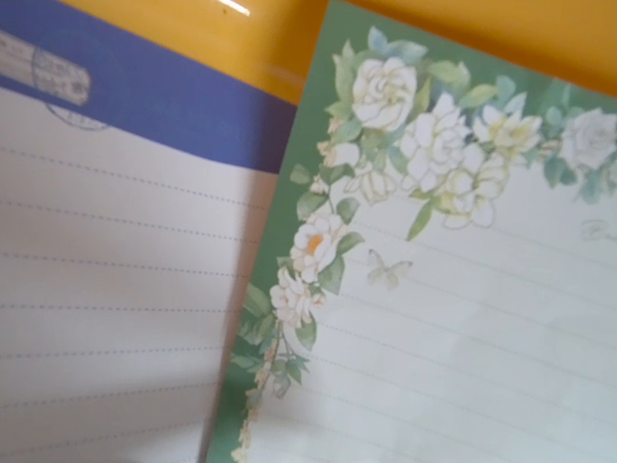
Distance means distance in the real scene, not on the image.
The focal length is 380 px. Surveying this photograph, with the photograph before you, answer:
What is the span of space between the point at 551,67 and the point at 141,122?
0.363 ft

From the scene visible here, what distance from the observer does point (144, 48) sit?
0.09 metres

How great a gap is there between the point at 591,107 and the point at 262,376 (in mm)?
100

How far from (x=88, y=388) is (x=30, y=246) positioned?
3.1 cm

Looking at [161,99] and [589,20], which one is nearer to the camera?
[161,99]

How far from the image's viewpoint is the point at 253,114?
4.09 inches

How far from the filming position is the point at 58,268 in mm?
72

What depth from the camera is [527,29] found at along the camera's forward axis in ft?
0.37

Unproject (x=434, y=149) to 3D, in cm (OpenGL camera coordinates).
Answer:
(3.0, 1.8, -10.0)

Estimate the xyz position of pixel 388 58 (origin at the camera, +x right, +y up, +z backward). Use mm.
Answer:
(17, 36, -96)

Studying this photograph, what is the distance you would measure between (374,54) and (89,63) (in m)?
0.06

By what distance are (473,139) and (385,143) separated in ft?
0.07

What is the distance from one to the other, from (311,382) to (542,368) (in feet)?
0.20

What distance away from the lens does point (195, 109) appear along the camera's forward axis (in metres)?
0.09

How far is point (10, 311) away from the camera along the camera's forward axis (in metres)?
0.07

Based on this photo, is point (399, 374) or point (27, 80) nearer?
point (27, 80)

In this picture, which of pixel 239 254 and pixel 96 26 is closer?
pixel 96 26

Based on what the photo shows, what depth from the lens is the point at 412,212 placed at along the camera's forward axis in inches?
3.99

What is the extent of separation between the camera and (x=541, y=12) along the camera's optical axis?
0.11 m

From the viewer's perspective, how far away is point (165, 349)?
0.09m

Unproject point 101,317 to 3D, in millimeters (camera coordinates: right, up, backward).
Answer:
(-46, -18, -78)
